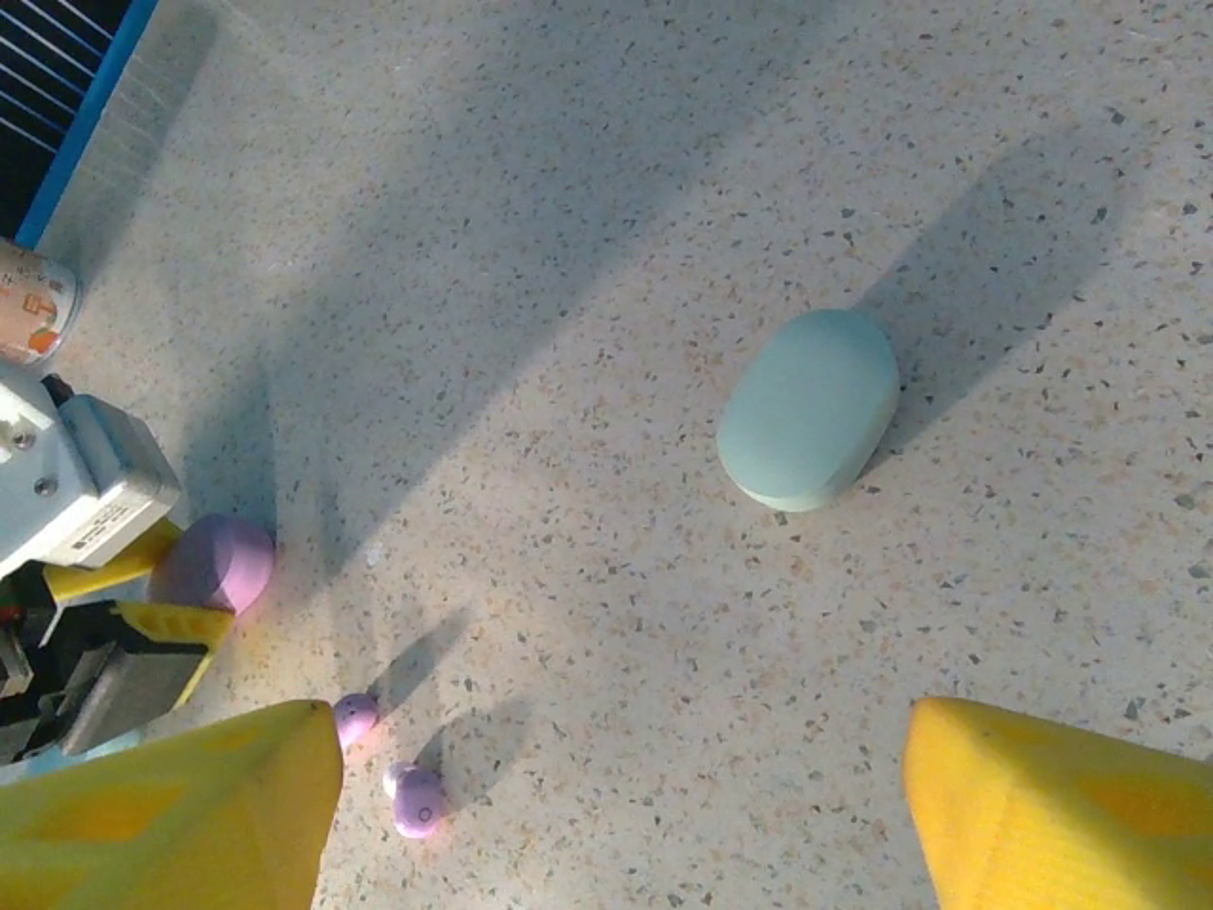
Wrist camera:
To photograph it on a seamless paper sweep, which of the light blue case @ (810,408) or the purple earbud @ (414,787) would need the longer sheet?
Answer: The light blue case
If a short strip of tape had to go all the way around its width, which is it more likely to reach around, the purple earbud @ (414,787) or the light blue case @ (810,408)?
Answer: The purple earbud
